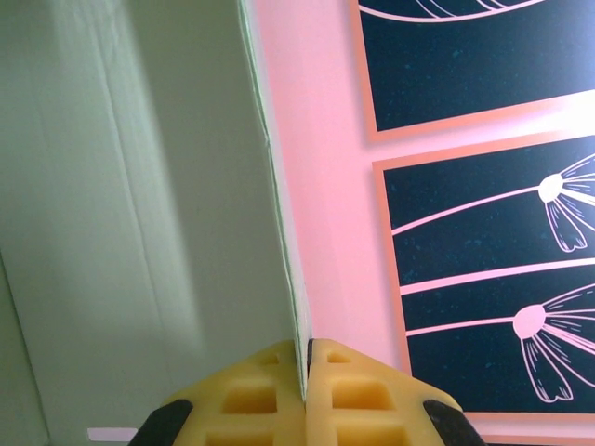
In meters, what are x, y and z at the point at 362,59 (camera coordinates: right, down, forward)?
(0.070, -0.182, 0.395)

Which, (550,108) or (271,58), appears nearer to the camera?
(550,108)

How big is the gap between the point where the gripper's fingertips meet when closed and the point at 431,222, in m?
0.354

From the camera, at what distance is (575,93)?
354mm

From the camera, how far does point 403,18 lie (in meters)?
0.378

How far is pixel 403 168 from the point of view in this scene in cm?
40.7

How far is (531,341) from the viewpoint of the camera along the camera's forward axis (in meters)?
0.410

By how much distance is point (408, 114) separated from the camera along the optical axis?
1.296 feet

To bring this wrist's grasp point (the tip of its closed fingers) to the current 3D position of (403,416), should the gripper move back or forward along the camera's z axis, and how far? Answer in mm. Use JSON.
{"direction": "back", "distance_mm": 33}

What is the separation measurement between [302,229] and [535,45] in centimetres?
30.4

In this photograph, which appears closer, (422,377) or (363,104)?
(363,104)

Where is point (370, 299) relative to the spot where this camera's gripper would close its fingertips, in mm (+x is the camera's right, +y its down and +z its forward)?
(87, 54, 352)

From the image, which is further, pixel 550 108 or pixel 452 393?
pixel 452 393

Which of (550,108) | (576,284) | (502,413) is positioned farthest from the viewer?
(502,413)

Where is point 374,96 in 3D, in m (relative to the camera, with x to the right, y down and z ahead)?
(0.084, -0.143, 0.400)

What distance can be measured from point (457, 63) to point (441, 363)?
34.0 cm

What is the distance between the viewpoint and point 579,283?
1.268 ft

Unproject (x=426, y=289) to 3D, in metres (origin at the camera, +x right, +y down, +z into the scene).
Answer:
(0.151, 0.073, 0.428)

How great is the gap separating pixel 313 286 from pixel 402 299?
10.7cm

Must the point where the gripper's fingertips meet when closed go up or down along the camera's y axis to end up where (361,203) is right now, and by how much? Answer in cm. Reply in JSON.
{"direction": "up", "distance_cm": 6.1}

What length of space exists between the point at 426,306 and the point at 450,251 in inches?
2.82

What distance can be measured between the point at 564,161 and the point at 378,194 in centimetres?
18.7

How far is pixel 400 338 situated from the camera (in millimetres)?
447

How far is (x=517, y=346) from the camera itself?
16.34 inches

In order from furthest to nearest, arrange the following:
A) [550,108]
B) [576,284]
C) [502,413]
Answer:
[502,413], [576,284], [550,108]

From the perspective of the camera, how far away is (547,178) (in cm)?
37.4

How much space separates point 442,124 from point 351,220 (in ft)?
0.468
